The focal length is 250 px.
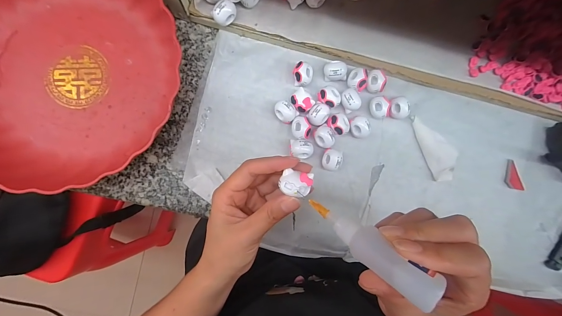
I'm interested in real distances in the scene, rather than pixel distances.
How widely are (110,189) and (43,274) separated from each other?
0.424m

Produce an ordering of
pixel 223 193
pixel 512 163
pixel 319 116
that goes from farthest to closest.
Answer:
1. pixel 512 163
2. pixel 319 116
3. pixel 223 193

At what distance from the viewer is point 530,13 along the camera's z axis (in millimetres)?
284

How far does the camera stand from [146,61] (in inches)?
11.02

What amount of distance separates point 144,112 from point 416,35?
0.329 meters

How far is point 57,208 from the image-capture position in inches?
18.78

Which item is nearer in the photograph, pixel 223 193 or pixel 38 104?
pixel 223 193

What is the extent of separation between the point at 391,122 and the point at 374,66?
69 millimetres

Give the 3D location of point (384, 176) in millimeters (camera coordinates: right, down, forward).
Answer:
(123, 22, 295)

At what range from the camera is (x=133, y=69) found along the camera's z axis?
27.9 cm

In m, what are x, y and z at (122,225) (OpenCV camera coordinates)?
(-0.573, 0.243, 0.895)

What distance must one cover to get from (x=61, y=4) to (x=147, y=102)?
0.144 m

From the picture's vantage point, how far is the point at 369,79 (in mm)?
283

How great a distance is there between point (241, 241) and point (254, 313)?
9.9cm

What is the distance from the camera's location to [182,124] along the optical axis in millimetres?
283

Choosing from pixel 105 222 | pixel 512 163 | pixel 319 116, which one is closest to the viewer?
pixel 319 116

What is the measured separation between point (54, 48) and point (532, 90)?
541 mm

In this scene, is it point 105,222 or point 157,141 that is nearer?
point 157,141

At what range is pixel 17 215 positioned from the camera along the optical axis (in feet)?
1.547

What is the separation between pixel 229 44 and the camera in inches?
11.20

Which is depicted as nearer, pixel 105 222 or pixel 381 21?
pixel 381 21

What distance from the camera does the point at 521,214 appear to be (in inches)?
12.16

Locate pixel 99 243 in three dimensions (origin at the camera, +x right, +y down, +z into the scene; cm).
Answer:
(-41.9, 19.8, 57.1)
